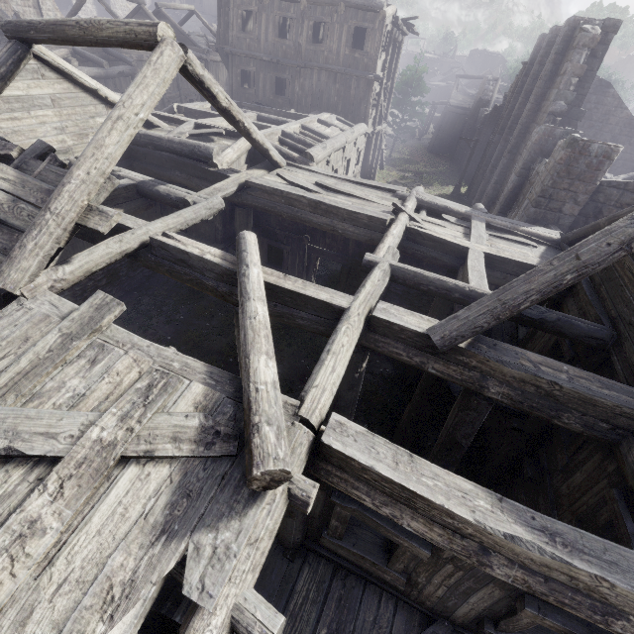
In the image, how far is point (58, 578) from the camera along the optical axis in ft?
8.84

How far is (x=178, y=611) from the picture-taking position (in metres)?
5.14

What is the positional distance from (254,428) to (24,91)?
33.9ft

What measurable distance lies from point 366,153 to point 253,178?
51.1ft

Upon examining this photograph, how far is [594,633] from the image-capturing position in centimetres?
338

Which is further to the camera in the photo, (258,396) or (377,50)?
(377,50)

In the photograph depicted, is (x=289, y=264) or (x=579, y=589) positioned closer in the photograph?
(x=579, y=589)

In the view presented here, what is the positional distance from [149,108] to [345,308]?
4.96 m

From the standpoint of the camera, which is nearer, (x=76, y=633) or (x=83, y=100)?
(x=76, y=633)

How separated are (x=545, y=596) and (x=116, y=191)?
10478 mm

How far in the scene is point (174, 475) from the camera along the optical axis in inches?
127

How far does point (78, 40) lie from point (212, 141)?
15.0 ft

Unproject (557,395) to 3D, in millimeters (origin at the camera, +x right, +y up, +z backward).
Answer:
(3665, -1201, -4836)

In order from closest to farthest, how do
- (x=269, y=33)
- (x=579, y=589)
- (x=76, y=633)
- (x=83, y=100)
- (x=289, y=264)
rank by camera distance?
(x=76, y=633), (x=579, y=589), (x=83, y=100), (x=289, y=264), (x=269, y=33)

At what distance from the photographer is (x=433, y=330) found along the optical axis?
16.2 ft

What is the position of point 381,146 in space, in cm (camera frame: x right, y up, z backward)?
(528, 1391, -2580)

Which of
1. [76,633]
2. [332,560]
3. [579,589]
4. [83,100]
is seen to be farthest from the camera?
[83,100]

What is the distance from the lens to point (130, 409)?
3518 millimetres

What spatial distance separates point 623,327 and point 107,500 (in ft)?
26.2

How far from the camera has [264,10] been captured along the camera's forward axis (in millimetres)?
17984

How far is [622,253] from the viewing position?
419 centimetres

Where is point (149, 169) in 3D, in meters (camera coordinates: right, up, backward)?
(-5.54, 4.85, -10.46)

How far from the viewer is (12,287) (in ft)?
15.1
